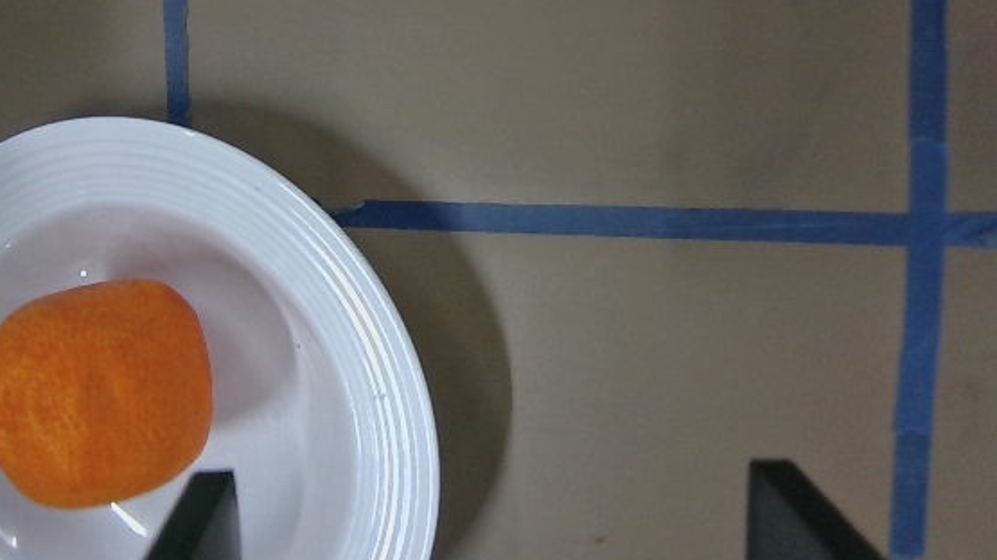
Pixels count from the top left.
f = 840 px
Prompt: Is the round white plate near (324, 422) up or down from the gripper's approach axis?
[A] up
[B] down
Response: [B] down

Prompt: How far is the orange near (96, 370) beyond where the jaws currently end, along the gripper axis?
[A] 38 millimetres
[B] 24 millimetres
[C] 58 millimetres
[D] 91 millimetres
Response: [D] 91 millimetres

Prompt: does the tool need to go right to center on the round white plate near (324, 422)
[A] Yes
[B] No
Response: [B] No

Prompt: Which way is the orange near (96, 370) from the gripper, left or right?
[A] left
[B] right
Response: [A] left

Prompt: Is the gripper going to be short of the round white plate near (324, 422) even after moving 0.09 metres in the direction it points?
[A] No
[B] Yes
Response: [B] Yes

